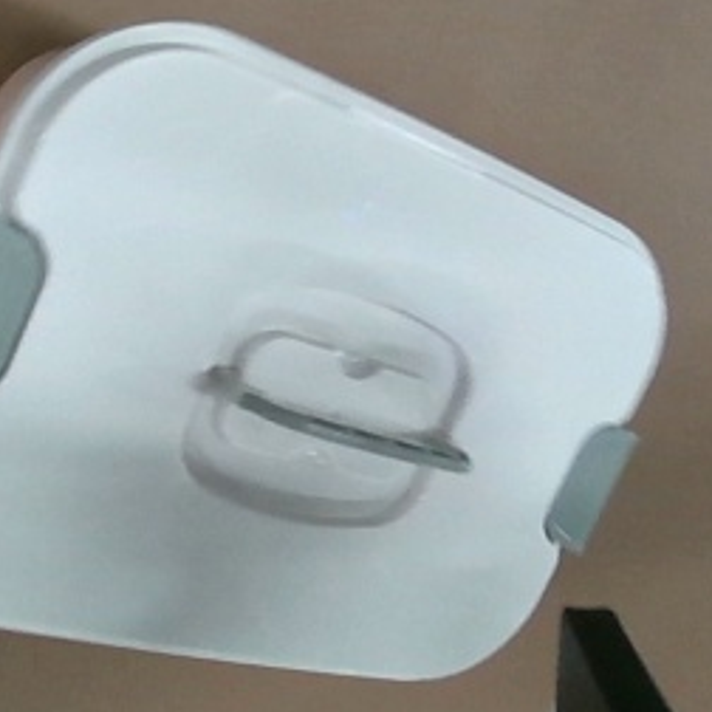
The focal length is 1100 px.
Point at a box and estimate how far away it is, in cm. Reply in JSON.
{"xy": [156, 495], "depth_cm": 42.2}
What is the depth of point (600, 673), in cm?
13.0
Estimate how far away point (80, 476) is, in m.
0.404
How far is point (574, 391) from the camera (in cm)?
50.2
